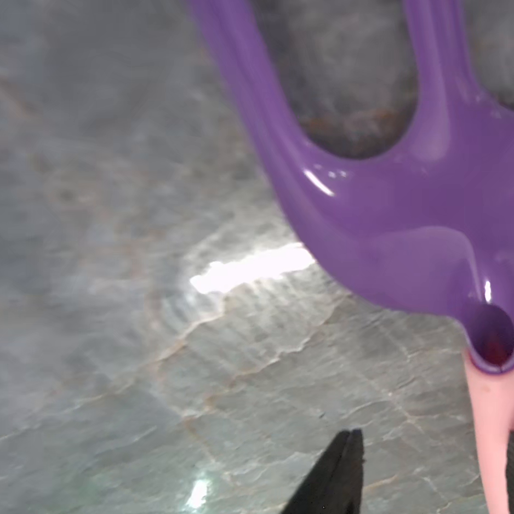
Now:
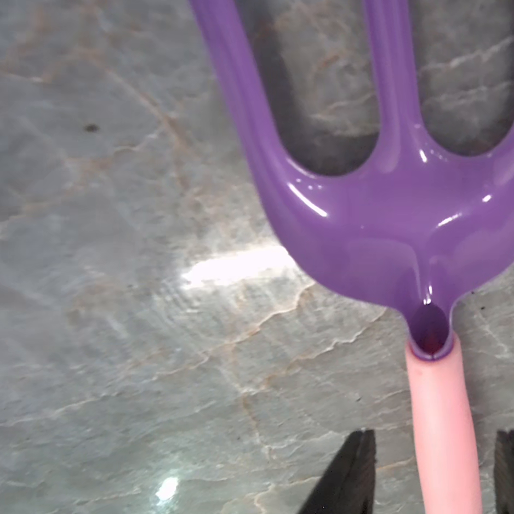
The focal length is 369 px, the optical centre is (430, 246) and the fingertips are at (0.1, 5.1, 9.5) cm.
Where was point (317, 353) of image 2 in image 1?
[261, 366]
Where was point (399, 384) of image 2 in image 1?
[366, 395]
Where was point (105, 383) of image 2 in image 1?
[22, 415]
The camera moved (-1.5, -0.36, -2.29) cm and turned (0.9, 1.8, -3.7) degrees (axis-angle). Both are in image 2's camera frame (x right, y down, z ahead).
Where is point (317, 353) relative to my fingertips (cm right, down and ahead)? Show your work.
Same point in image 1: (261, 366)
Lens distortion: small
With the camera's turn undone = (261, 366) rotated by (-0.9, -1.8, 3.7) degrees = (238, 363)
Parallax in x = 238 - 317 = -79 px
Pixels from centre = 238 - 430 = -192 px
Depth = (focal length * move right - pixels from centre * move ahead) / parallax = (369 * (-1.5) - (-192) * (-2.29)) / (-79) = (-553.5 - 439.68) / (-79) = -993.18 / (-79) = 12.6 cm
Right of the camera ~ -3.9 cm
Down from the camera ~ 3.4 cm
Offset = (right, down, depth) - fingertips = (-3.9, 3.4, 12.6) - (0.1, 5.1, 9.5) = (-4.0, -1.7, 3.1) cm
Between the fingers? no
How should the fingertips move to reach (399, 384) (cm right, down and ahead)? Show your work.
Same point in image 1: (366, 395)
Lens distortion: small
With the camera's turn undone = (366, 395) rotated by (-0.9, -1.8, 3.7) degrees = (344, 398)
Parallax in x = 344 - 399 = -55 px
Pixels from centre = 344 - 430 = -86 px
Depth = (focal length * move right - pixels from centre * move ahead) / parallax = (369 * (-1.5) - (-86) * (-2.29)) / (-55) = (-553.5 - 196.94) / (-55) = -750.44 / (-55) = 13.6 cm
Right of the camera ~ -1.2 cm
Down from the camera ~ 4.8 cm
Offset = (right, down, depth) - fingertips = (-1.2, 4.8, 13.6) - (0.1, 5.1, 9.5) = (-1.3, -0.3, 4.1) cm
Between the fingers? no
